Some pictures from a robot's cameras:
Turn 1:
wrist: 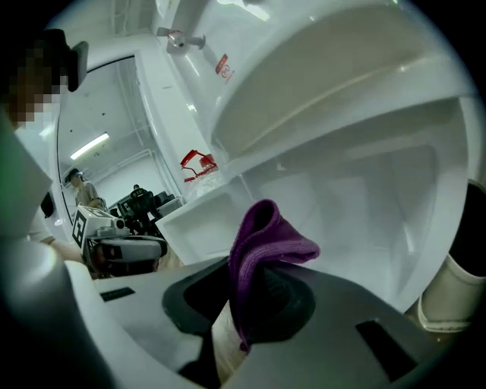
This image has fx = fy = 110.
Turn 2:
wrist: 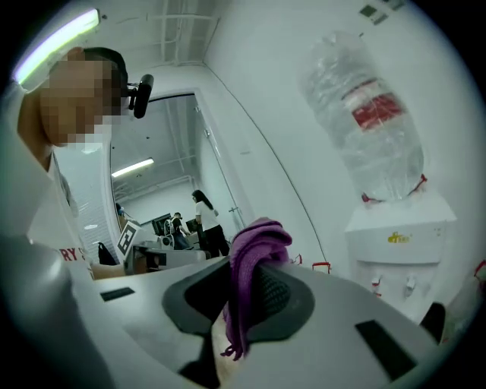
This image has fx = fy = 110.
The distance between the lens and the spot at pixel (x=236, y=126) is 94 cm.
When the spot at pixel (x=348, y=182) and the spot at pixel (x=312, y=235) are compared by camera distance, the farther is the spot at pixel (x=312, y=235).
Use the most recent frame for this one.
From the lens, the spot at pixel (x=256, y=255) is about 9 cm away.
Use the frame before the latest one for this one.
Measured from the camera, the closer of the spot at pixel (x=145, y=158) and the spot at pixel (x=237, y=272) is the spot at pixel (x=237, y=272).
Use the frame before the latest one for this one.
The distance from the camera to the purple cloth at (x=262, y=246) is 8 cm.
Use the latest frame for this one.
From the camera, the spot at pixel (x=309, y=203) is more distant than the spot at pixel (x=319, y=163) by 13 cm.
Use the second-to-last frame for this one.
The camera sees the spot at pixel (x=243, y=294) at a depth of 8 cm.
